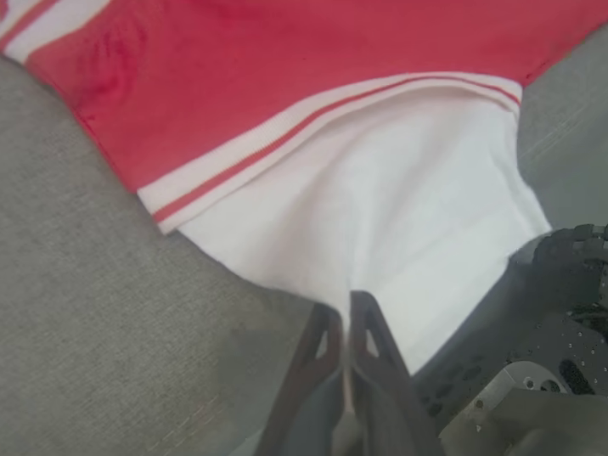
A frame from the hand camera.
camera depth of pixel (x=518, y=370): 397 millimeters
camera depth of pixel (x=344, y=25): 181 millimeters
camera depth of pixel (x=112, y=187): 159 millimeters
